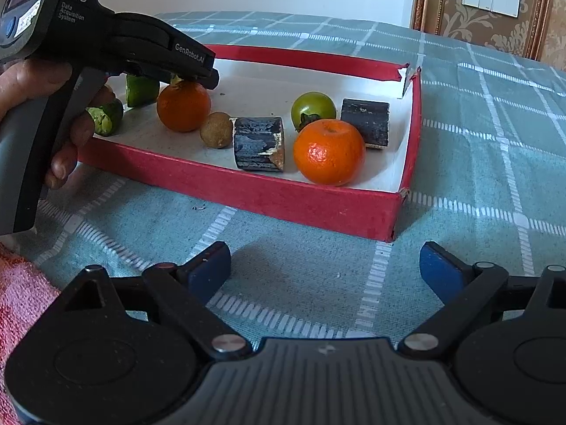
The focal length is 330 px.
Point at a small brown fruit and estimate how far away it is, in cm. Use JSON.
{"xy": [215, 130], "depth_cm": 21.8}
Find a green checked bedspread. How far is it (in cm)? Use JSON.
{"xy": [525, 148], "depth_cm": 25.9}
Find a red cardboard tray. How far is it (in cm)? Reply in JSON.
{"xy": [258, 182], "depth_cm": 15.9}
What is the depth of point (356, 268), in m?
0.156
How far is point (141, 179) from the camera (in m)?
0.188
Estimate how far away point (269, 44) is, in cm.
44.3
